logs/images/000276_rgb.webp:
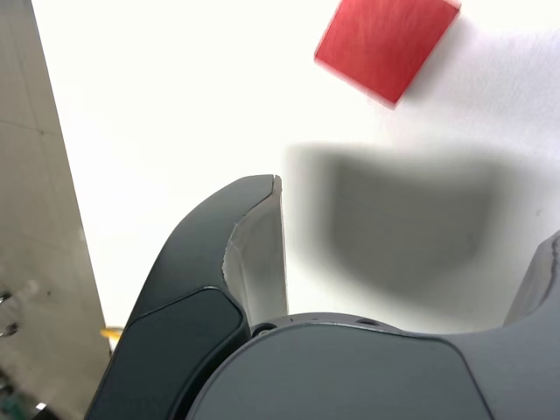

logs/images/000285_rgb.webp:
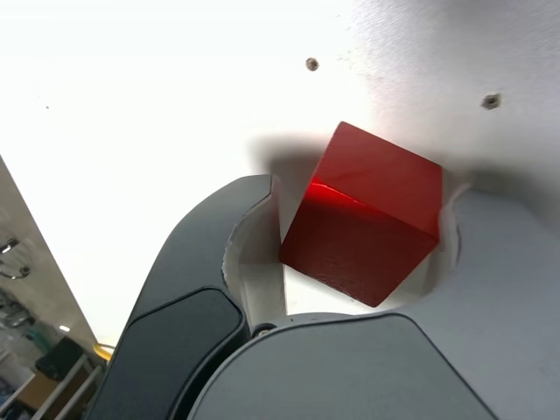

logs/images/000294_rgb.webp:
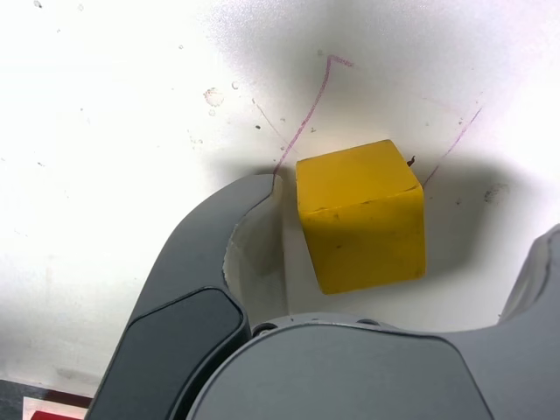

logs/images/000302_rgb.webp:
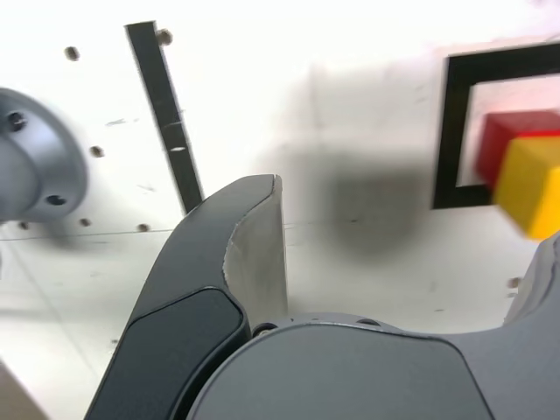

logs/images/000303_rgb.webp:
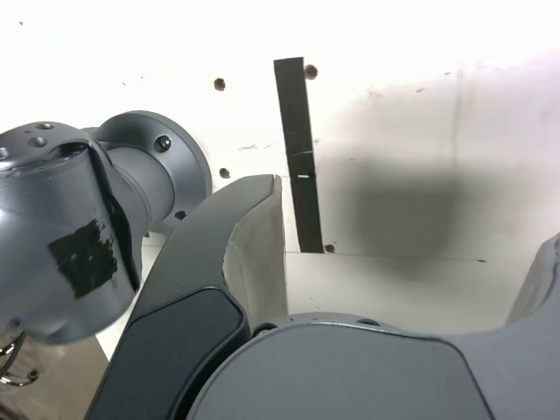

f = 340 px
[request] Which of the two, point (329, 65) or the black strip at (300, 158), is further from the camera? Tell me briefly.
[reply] The black strip at (300, 158) is further.
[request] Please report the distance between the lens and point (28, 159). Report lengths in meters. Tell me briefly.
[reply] Somewhere near 0.155 m.
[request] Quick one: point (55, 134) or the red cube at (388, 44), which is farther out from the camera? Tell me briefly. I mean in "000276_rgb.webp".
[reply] Point (55, 134) is the farther one.
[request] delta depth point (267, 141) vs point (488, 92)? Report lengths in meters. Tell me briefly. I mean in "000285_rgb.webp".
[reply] 0.039 m more distance.
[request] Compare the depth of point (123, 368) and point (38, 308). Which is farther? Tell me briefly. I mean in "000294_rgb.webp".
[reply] Point (38, 308) is more distant.
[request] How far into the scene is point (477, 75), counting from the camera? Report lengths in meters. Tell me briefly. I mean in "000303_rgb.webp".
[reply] About 0.195 m.
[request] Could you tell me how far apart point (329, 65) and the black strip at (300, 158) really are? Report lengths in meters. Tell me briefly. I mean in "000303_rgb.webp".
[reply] About 0.065 m.
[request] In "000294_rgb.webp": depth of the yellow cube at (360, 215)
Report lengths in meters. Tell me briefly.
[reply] I'd estimate 0.113 m.
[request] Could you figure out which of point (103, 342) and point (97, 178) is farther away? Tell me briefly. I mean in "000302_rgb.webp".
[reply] It would be point (103, 342).
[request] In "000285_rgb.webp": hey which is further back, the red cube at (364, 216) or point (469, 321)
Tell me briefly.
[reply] The red cube at (364, 216) is deeper.
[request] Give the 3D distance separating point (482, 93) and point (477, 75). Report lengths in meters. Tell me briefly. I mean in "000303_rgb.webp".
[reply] Around 0.011 m, point to point.
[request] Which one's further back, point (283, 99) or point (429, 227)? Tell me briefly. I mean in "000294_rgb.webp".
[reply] point (429, 227)
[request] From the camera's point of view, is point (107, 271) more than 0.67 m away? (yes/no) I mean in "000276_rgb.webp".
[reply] no
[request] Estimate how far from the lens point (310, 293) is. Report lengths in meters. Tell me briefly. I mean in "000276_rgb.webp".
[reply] It's roughly 0.253 m from the lens.
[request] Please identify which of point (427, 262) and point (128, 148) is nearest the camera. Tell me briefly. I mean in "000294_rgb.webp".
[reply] Going with point (128, 148).
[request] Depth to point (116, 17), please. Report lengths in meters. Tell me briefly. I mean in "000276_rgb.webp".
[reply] Looks like 0.211 m.
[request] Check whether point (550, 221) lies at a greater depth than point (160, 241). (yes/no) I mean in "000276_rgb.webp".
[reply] no
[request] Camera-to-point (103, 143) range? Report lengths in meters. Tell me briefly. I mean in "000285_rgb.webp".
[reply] Somewhere near 0.184 m.
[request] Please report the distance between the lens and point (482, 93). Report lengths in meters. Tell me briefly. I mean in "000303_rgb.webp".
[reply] Approximately 0.199 m.
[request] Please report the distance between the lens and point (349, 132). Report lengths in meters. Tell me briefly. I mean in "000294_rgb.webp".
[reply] It's roughly 0.138 m from the lens.
